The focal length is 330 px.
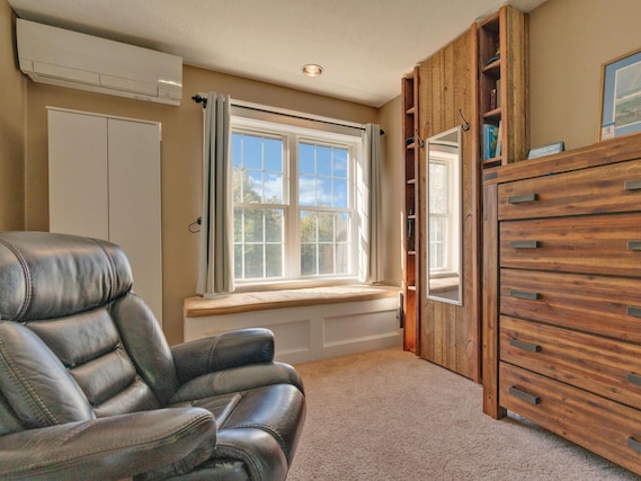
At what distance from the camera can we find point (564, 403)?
1.50m

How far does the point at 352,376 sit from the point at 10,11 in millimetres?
3407

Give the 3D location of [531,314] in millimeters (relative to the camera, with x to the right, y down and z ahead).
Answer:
(1087, 383, 1650)

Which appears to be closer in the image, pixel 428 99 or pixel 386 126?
pixel 428 99

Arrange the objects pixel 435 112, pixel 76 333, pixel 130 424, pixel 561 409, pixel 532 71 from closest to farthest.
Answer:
1. pixel 130 424
2. pixel 76 333
3. pixel 561 409
4. pixel 532 71
5. pixel 435 112

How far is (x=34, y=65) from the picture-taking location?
7.53ft

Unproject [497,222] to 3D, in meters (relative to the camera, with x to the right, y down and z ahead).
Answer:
(1.00, -0.10, 1.81)

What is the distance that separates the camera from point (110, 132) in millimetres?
2420

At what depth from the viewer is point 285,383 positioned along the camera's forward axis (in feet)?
4.57

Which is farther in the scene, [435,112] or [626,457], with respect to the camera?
[435,112]

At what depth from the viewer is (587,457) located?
1.47 m

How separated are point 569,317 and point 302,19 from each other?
2.41 metres

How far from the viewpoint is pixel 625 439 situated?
4.22 feet

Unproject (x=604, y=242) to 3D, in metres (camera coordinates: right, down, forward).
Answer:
(1.22, 0.01, 1.36)

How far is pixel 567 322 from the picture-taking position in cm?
149

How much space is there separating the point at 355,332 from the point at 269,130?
2.15 meters

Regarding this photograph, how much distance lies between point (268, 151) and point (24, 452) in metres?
2.95

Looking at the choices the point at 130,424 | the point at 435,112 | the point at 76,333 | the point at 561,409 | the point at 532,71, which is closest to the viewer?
the point at 130,424

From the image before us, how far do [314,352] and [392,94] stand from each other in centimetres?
269

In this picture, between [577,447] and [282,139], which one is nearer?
[577,447]

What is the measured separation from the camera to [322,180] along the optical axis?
3.61 m

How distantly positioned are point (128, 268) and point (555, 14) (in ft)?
9.54

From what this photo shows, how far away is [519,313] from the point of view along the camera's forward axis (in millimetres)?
1706
